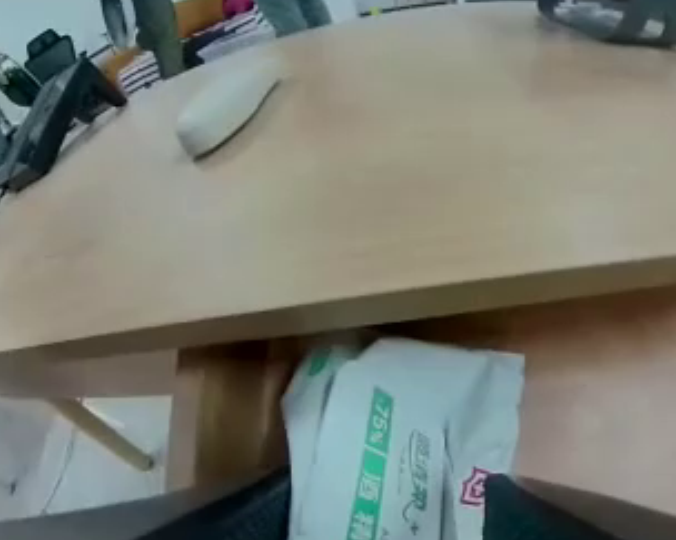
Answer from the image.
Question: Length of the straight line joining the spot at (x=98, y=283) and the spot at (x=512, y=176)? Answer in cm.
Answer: 17.8 centimeters.

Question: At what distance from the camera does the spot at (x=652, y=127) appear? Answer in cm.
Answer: 10.7 centimeters.

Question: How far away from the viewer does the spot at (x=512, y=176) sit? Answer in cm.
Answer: 10.6 centimeters.

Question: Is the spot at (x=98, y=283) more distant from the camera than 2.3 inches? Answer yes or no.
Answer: Yes.

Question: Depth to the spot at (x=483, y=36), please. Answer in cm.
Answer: 22.9 centimeters.

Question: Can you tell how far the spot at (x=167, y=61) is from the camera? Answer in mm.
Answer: 2263 millimeters.

